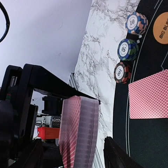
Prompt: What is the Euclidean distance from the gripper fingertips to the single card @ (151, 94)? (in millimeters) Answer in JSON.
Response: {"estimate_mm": 132}

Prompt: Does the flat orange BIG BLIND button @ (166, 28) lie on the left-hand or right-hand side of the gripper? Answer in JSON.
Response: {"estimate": "right"}

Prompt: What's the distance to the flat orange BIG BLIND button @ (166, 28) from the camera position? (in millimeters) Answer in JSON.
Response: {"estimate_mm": 119}

